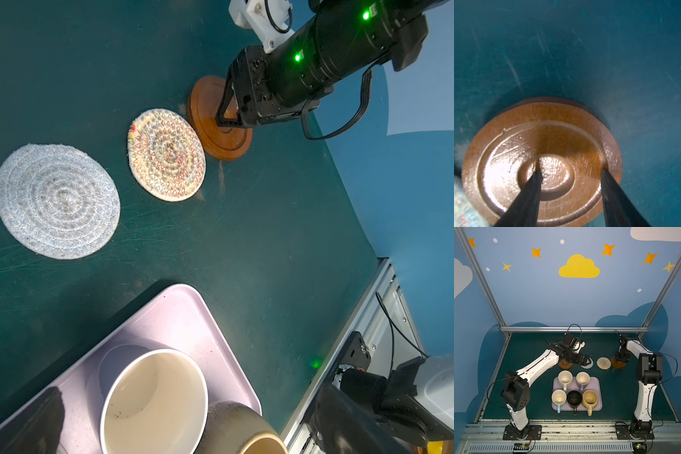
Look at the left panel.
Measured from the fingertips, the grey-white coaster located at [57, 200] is 0.214 meters away.
